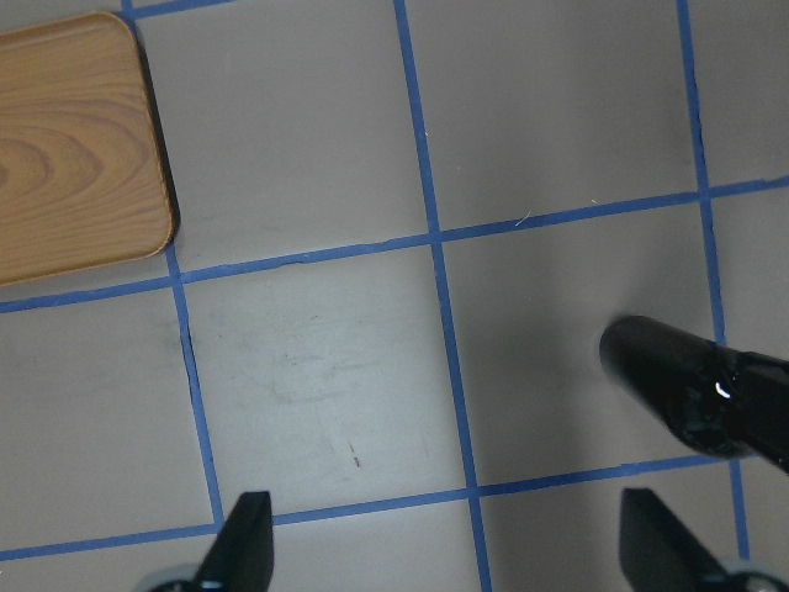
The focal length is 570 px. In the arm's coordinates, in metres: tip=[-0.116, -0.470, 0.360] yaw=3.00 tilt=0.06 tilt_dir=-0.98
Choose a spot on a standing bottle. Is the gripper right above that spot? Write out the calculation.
Standing bottle: at (697, 387)
Where the gripper would land: (427, 335)
Gap right in the image: about 0.166 m
Gap up in the image: about -0.012 m
Image right, in the arm's axes = (cos(yaw), sin(yaw)) = (cos(3.00), sin(3.00)) = (-0.990, 0.141)
Image up, in the arm's axes = (-sin(yaw), cos(yaw)) = (-0.141, -0.990)
Move = gap right * image right + gap up * image up = 0.166 * (-0.990, 0.141) + (-0.012) * (-0.141, -0.990) = (-0.163, 0.035) m
New position = tip + move = (-0.116, -0.470) + (-0.163, 0.035) = (-0.279, -0.435) m
Distance to move = sqrt((-0.163)^2 + 0.035^2) = 0.167 m
Lined up (within 0.02 m)? 0.167 >= 0.02, so no
